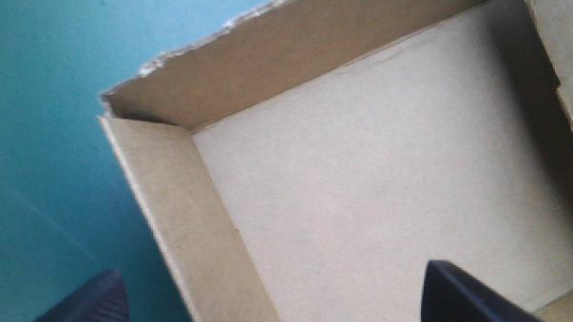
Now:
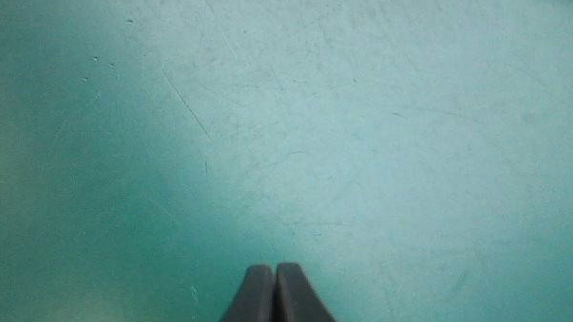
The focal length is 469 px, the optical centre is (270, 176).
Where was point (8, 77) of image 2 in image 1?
out of view
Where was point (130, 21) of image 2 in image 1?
out of view
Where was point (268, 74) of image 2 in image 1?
out of view
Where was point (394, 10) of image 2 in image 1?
out of view
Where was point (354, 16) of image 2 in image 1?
out of view
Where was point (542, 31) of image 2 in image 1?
out of view
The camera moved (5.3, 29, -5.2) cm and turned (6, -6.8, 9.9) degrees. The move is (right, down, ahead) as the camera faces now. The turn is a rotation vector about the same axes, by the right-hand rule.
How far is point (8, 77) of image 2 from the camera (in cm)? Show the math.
Match in image 1: out of view, so can't triangulate
Depth ≈ 27.6 cm
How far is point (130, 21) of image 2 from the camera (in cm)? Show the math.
Match in image 1: out of view, so can't triangulate
Depth ≈ 28.2 cm
